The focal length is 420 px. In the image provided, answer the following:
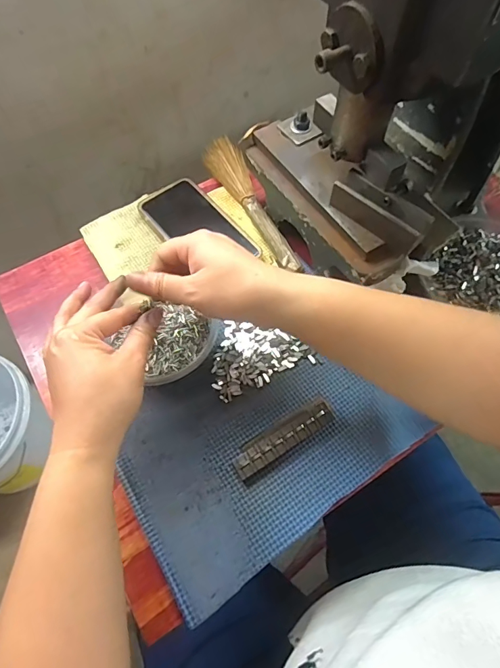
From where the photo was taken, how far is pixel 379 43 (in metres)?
0.283

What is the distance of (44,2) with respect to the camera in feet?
1.436

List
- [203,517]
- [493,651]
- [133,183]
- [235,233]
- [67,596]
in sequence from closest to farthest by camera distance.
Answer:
1. [493,651]
2. [67,596]
3. [203,517]
4. [235,233]
5. [133,183]

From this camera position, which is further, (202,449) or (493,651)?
(202,449)

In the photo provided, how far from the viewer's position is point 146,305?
33.5 cm

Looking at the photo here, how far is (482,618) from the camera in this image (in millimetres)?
221

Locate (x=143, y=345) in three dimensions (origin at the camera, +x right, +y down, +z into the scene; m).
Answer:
(-0.080, 0.008, 0.317)

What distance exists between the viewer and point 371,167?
387 mm

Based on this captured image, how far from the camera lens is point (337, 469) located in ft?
1.238

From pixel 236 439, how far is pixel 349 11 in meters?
0.343

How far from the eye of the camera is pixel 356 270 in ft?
1.297

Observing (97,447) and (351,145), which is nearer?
(97,447)

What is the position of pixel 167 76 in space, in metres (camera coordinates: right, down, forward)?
(-0.112, -0.348, 0.557)

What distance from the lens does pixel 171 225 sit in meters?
0.483

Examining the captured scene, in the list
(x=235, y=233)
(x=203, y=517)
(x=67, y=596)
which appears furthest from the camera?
(x=235, y=233)

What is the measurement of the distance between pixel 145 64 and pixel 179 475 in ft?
1.660

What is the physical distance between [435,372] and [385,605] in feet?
0.635

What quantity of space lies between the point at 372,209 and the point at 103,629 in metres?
0.365

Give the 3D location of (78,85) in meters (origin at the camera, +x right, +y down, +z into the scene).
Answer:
(-0.221, -0.319, 0.526)

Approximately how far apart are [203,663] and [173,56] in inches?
28.00

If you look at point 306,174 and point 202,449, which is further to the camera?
point 306,174

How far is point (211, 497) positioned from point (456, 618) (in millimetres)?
196

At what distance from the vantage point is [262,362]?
0.415 metres
